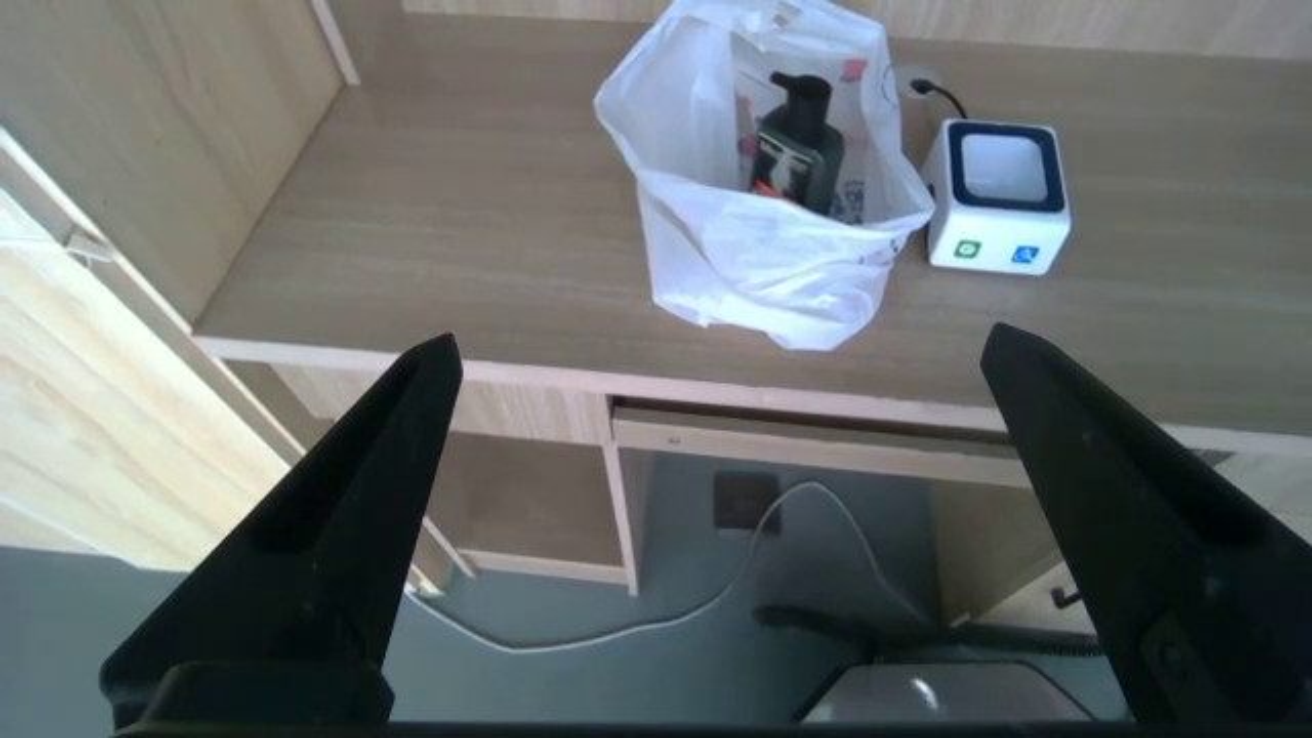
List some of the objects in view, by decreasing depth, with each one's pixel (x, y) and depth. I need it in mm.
1. white plastic bag: [683, 107]; 588 mm
2. black pump bottle: [798, 158]; 487 mm

